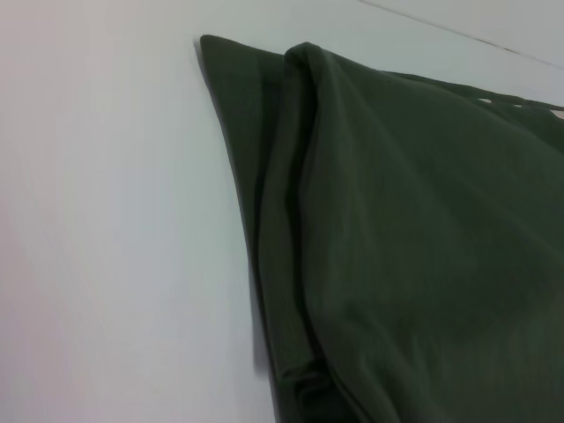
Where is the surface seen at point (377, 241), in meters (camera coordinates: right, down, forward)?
(0.046, 0.012, 0.243)

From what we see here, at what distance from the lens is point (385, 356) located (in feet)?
0.710

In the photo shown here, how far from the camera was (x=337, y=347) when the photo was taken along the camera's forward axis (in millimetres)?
209

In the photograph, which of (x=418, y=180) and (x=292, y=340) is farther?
(x=418, y=180)

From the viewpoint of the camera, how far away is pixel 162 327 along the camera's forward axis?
0.191 metres

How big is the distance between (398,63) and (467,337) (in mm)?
175

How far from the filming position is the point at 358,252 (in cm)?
23.1

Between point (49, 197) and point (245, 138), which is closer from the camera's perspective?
point (49, 197)

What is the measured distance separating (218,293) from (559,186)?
23.4 cm

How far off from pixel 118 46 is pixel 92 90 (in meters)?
0.029

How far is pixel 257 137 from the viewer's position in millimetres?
247

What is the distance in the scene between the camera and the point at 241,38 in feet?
0.909

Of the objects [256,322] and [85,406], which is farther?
[256,322]

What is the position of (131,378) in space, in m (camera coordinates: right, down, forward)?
(-0.048, 0.054, 0.179)

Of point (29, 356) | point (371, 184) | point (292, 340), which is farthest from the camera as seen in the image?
point (371, 184)

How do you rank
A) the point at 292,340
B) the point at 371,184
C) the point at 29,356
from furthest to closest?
the point at 371,184 > the point at 292,340 > the point at 29,356

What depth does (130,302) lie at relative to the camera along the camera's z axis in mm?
190

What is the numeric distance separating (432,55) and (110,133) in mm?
232

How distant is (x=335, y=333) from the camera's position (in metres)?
0.211

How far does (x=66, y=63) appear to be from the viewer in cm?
22.0

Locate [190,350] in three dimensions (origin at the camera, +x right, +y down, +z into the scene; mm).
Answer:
(-31, 48, 193)

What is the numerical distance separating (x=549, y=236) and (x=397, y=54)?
0.465 feet

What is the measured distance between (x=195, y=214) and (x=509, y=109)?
9.33 inches
